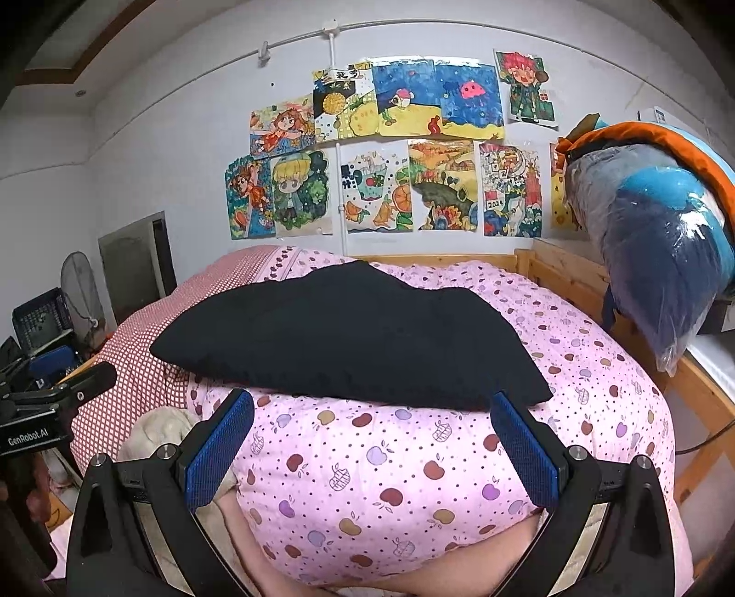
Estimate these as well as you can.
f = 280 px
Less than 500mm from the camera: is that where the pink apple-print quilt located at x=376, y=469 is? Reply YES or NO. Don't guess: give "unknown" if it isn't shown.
YES

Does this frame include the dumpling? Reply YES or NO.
NO

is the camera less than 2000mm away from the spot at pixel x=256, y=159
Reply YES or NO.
YES

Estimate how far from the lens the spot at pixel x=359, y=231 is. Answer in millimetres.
Somewhere near 1087mm.

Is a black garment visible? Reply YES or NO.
YES

